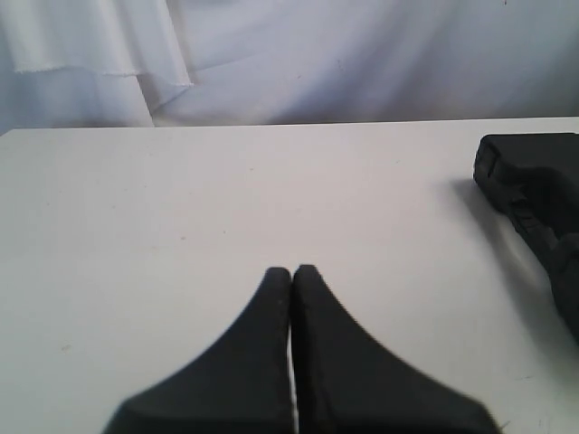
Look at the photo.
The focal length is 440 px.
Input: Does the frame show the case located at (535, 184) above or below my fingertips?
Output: The case located at (535, 184) appears above the fingertips in the frame.
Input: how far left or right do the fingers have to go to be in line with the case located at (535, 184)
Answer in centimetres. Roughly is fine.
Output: Close to 23 cm right.
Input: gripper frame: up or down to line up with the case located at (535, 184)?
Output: Shift down.
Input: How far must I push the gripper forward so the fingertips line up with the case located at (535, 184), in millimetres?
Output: I'd say 305 mm.
